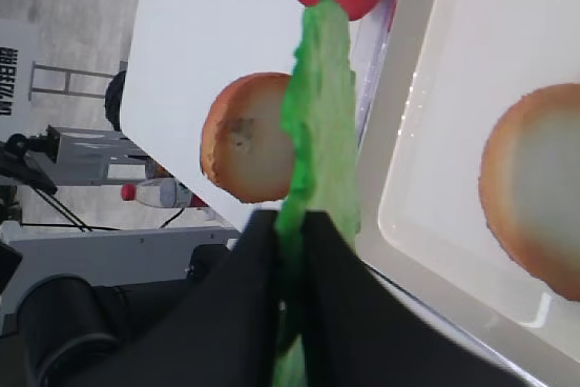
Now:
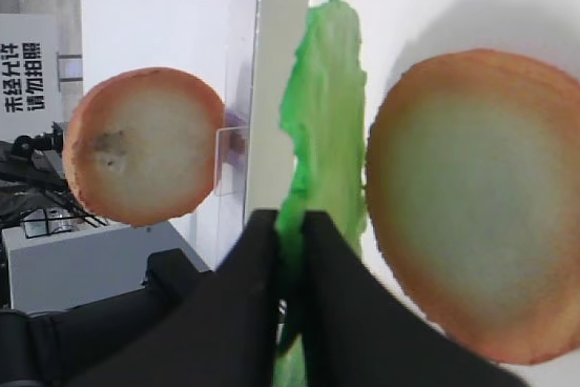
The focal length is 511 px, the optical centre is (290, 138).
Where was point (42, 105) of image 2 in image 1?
[9, 112]
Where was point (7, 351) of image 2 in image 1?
[80, 311]
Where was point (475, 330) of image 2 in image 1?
[574, 280]
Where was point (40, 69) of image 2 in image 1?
[13, 76]
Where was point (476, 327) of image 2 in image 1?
[576, 277]
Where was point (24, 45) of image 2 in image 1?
[1, 50]
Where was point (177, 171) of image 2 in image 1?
[281, 161]
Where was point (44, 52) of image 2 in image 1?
[21, 59]
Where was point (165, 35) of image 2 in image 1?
[247, 52]
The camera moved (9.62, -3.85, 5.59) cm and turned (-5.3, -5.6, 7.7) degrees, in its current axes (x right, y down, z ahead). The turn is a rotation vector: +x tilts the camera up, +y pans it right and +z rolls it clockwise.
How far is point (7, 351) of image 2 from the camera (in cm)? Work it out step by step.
Match in image 1: (80, 311)
Lens distortion: small
With the camera's turn undone = (80, 311) rotated by (5.3, 5.6, -7.7) degrees = (161, 277)
Parallax in x = 161 − 7 = 154 px
Pixels from centre = 161 − 290 = -129 px
Depth = (focal length × move right − pixels from centre × move ahead) ÷ parallax = (511 × 9.62 − (-129) × 5.59) ÷ 154 = (4915.82 − (-721.11)) ÷ 154 = 5636.93 ÷ 154 = 36.6 cm
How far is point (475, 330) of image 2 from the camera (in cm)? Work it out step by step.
Match in image 1: (574, 280)
Lens distortion: small
With the camera's turn undone = (574, 280) rotated by (5.3, 5.6, -7.7) degrees = (652, 194)
Parallax in x = 652 − 475 = 177 px
Pixels from centre = 652 − 290 = 362 px
Depth = (focal length × move right − pixels from centre × move ahead) ÷ parallax = (511 × 9.62 − 362 × 5.59) ÷ 177 = (4915.82 − 2023.58) ÷ 177 = 2892.24 ÷ 177 = 16.3 cm
